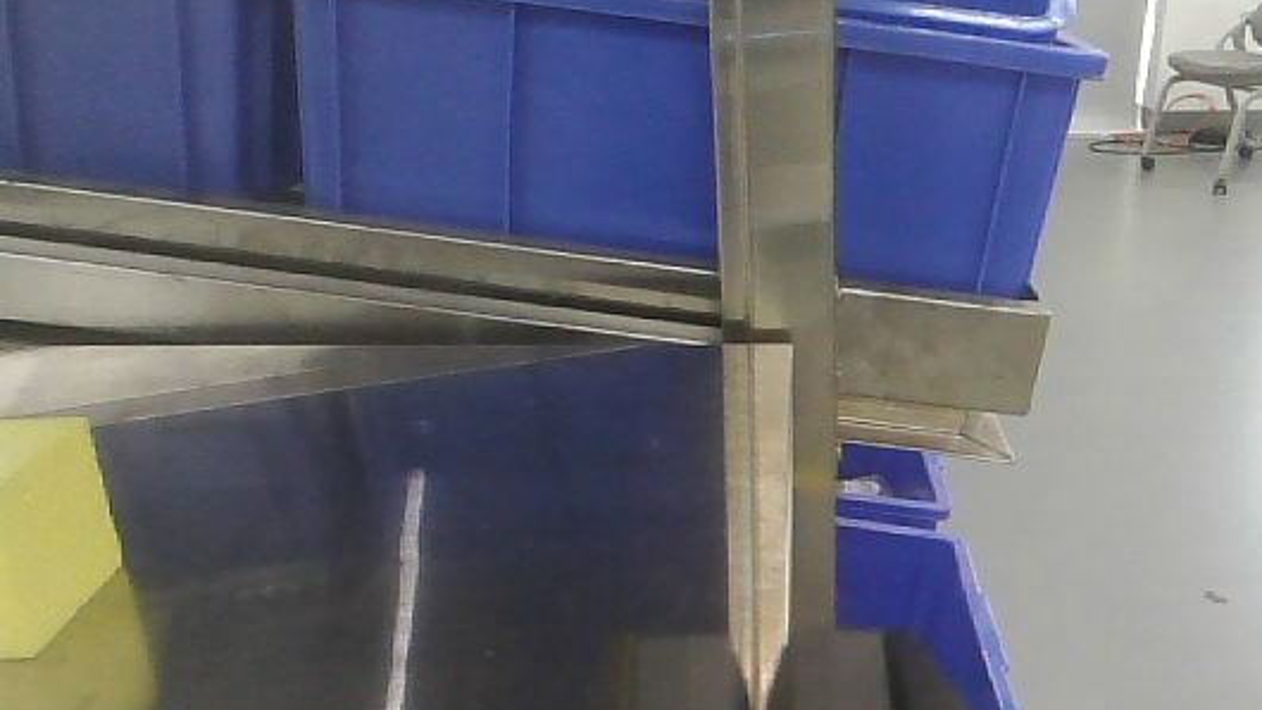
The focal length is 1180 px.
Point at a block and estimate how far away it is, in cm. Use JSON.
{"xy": [48, 530], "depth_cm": 38.1}
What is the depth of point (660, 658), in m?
0.10
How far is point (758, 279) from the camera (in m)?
0.63
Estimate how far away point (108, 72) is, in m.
0.68
